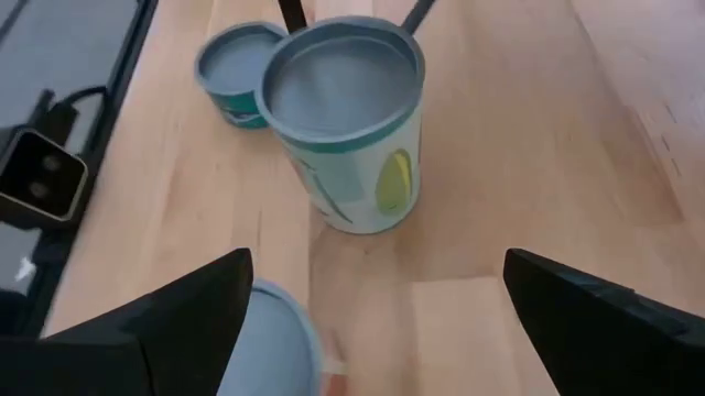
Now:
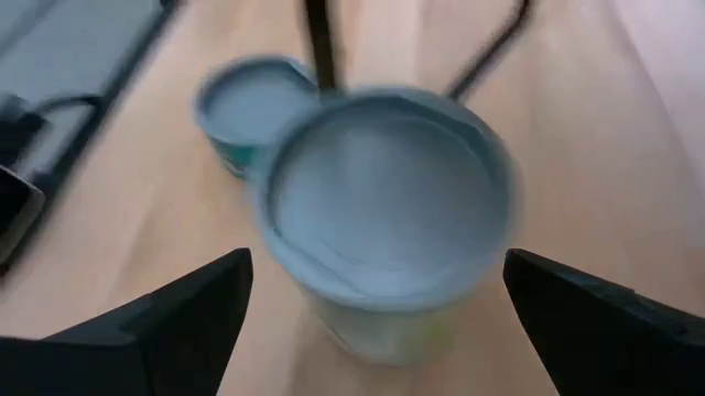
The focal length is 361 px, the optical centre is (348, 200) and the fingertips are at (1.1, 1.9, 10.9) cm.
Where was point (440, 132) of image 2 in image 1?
[378, 43]
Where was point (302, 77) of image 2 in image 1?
[275, 34]
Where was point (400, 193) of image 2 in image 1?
[357, 88]
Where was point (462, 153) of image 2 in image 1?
[397, 59]
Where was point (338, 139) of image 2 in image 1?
[309, 60]
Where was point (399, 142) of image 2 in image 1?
[353, 59]
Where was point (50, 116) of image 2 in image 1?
[75, 105]
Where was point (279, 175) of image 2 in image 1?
[270, 93]
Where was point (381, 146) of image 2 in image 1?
[341, 64]
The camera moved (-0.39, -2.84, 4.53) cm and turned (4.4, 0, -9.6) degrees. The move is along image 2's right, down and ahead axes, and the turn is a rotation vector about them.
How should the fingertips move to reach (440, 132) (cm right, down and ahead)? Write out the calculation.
Match in image 1: (378, 43)
Lens distortion: small
With the camera's turn undone = (378, 43) rotated by (-4.4, 0, 9.6) degrees = (400, 82)
Disparity in y = 82 − 132 = -50 px
Pixels from centre = 82 − 200 = -118 px
Depth = (focal length × move down − pixels from centre × move ahead) ÷ disparity = (361 × (-2.84) − (-118) × 4.53) ÷ (-50) = (-1025.24 − (-534.54)) ÷ (-50) = -490.7 ÷ (-50) = 9.8 cm
Right of the camera = (x − centre x) × depth ÷ focal length = (440 − 348) × 9.8 ÷ 361 = 2.5 cm
Down from the camera = (y − centre y) × depth ÷ focal length = (132 − 200) × 9.8 ÷ 361 = -1.8 cm
Offset = (right, down, depth) − fingertips = (2.5, -1.8, 9.8) − (1.1, 1.9, 10.9) = (1.4, -3.7, -1.1) cm
Between the fingers? no
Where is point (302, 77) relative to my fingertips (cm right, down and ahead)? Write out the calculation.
Match in image 1: (275, 34)
Lens distortion: small, but there's too little parallax to triangulate reliably
Depth ≈ 18.6 cm
Right of the camera = (x − centre x) × depth ÷ focal length = (302 − 348) × 18.6 ÷ 361 = -2.4 cm
Down from the camera = (y − centre y) × depth ÷ focal length = (77 − 200) × 18.6 ÷ 361 = -6.3 cm
Offset = (right, down, depth) − fingertips = (-2.4, -6.3, 18.6) − (1.1, 1.9, 10.9) = (-3.5, -8.2, 7.7) cm
Between the fingers? no
